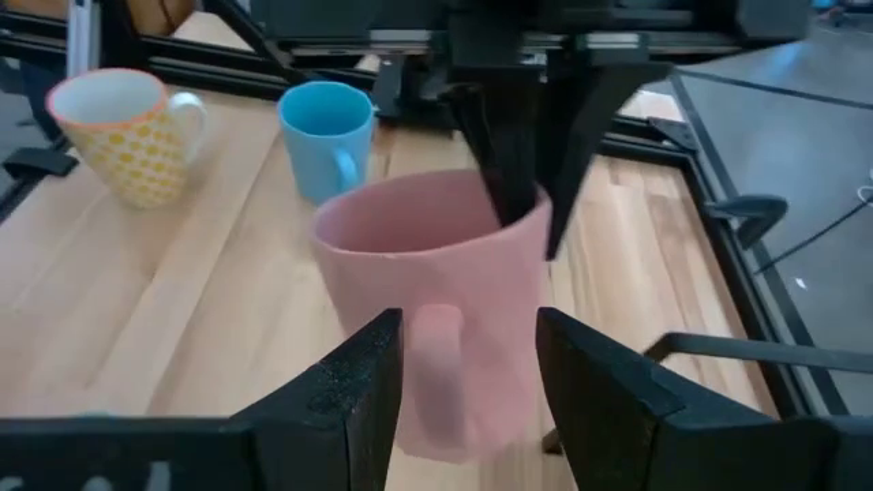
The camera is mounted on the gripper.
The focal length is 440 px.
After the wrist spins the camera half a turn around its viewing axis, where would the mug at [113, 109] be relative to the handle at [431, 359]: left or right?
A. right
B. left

A

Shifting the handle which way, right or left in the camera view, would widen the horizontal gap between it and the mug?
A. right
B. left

A

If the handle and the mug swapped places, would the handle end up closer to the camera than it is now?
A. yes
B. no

B

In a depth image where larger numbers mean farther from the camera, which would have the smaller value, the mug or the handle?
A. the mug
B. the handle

B

